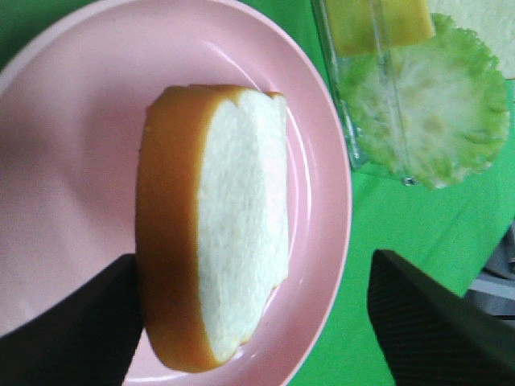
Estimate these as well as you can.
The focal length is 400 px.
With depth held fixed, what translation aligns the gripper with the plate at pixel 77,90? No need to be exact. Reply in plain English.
You'd go 7 cm to the left and 5 cm up.
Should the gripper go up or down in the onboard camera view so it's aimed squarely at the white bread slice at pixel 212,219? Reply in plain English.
It has to go up to point at the white bread slice at pixel 212,219.
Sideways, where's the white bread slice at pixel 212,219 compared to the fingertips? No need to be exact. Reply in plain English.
Just about 1 cm to the left.
